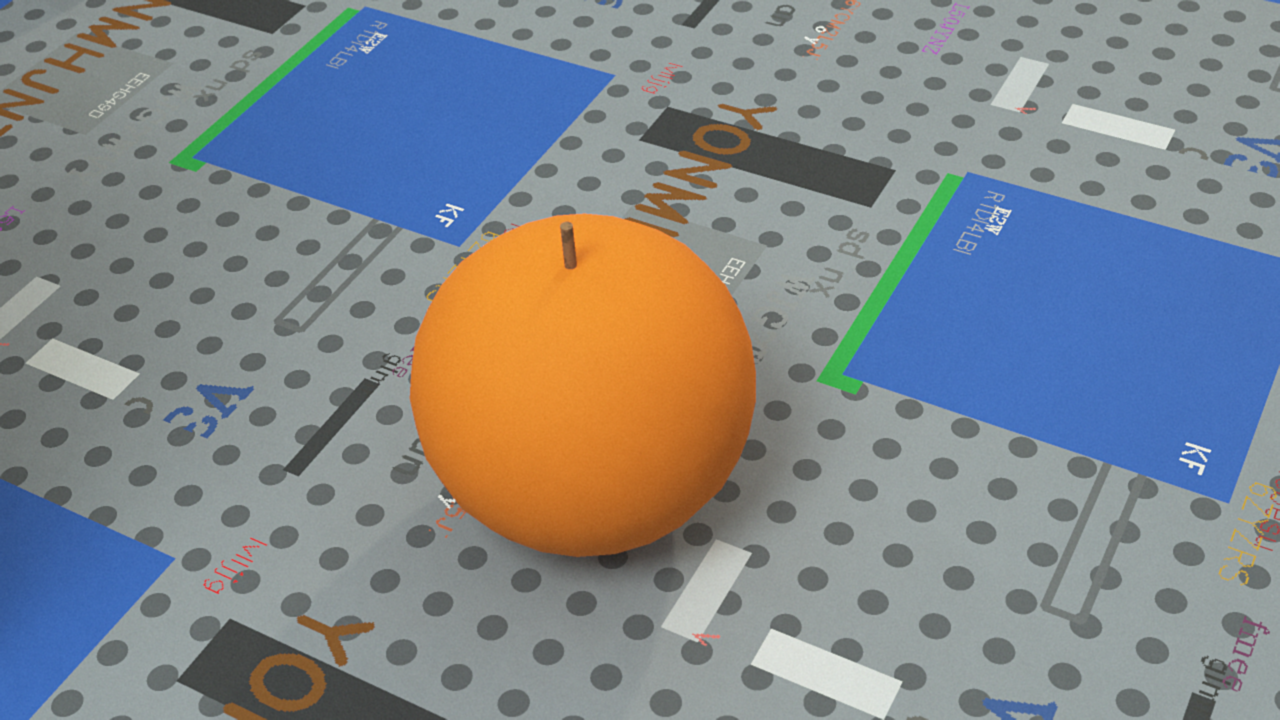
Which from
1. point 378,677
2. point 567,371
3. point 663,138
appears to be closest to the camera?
point 567,371

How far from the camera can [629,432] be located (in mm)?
303

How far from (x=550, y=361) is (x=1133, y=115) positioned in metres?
0.22

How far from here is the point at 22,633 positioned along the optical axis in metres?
0.34

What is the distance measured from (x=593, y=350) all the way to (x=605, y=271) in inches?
0.72

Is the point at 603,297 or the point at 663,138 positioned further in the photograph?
the point at 663,138

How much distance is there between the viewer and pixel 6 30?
19.96 inches

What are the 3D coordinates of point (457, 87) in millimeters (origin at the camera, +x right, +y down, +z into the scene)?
(-54, -81, 473)

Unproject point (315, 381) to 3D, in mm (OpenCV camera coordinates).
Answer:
(-79, 5, 389)

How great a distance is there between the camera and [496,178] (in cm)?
44.1

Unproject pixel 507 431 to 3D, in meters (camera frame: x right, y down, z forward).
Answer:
(-0.025, 0.014, 0.305)

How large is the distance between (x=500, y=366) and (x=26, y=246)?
0.19 meters

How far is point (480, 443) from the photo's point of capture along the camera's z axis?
0.31 m

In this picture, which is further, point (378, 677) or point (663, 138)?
point (663, 138)

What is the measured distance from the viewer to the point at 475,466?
0.31m

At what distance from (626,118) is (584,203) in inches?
1.54

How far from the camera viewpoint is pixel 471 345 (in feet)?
1.01

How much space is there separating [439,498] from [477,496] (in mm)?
46

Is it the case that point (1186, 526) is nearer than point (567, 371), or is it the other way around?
point (567, 371)

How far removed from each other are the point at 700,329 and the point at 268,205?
17.3 centimetres

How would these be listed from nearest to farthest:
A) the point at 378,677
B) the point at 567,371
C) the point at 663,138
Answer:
the point at 567,371, the point at 378,677, the point at 663,138

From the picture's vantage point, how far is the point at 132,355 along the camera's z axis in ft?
1.31

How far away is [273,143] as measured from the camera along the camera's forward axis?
45.8cm
